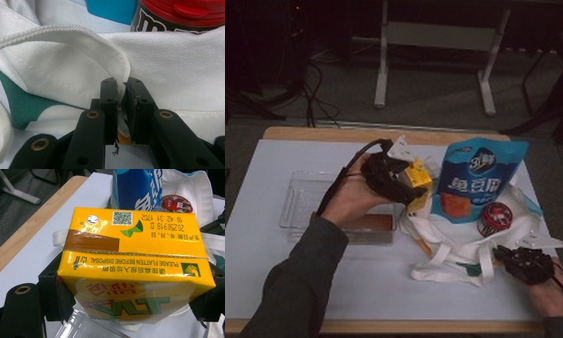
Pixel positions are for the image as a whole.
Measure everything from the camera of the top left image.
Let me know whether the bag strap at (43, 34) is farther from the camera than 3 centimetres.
Yes
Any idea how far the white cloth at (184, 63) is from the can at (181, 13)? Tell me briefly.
Estimated: 3.3 centimetres.
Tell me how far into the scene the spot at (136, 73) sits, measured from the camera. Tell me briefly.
Maybe 9.9 centimetres.
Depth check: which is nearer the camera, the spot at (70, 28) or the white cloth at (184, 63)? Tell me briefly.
The spot at (70, 28).
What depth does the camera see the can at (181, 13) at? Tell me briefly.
Roughly 8.2 centimetres from the viewpoint.
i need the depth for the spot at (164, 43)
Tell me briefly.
The depth is 9.5 centimetres.
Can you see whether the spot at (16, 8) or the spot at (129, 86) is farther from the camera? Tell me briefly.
My answer is the spot at (16, 8).
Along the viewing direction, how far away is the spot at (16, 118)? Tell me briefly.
Around 10.7 centimetres.
